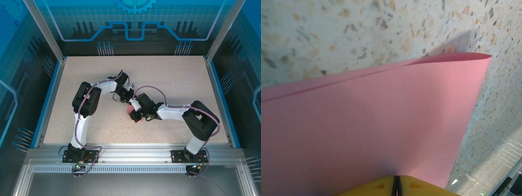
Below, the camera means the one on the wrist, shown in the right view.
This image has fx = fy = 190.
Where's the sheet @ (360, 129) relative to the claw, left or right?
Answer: Pretty sure it's left.
